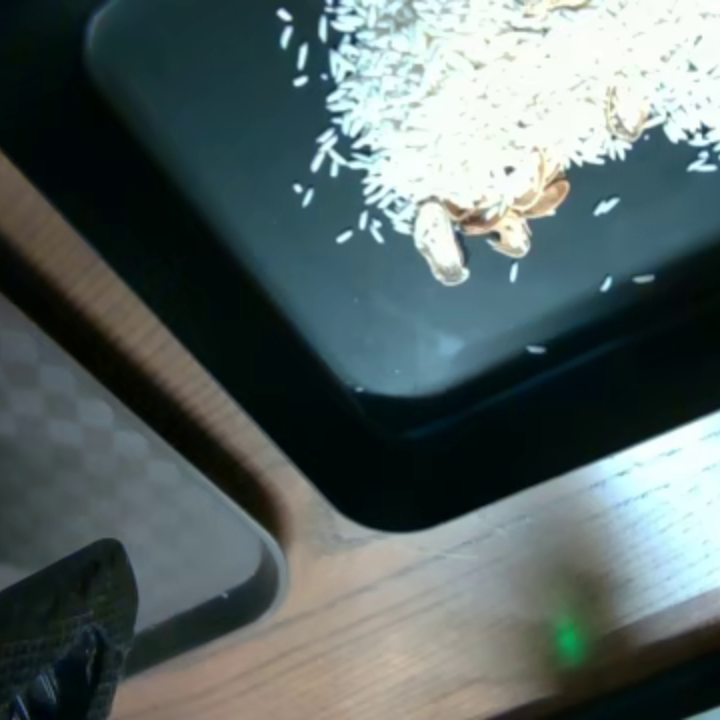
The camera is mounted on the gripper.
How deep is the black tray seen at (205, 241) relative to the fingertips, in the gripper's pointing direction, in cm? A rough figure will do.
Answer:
About 13 centimeters.
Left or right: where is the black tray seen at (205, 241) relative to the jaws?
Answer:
Left.
